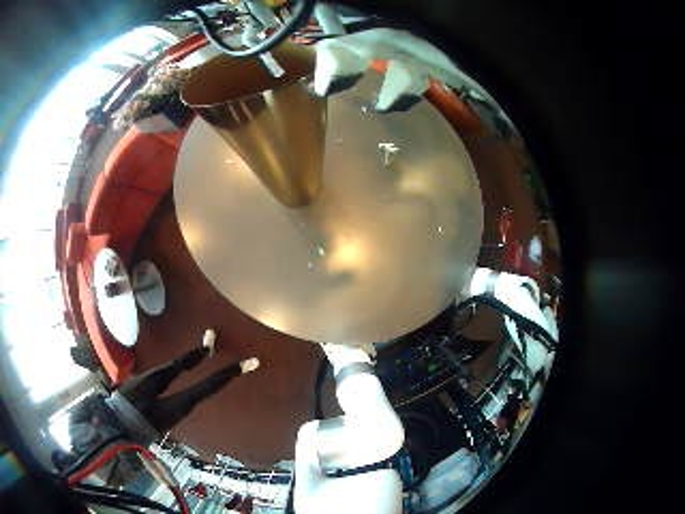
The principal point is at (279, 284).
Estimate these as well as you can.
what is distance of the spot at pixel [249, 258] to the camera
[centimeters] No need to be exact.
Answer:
35 centimeters.
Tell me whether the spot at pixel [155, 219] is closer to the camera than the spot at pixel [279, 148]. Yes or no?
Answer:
No.
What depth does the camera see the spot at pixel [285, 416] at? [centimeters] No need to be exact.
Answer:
143 centimeters.
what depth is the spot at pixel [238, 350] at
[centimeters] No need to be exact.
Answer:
137 centimeters.
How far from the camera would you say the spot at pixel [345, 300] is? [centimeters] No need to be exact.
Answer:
33 centimeters.
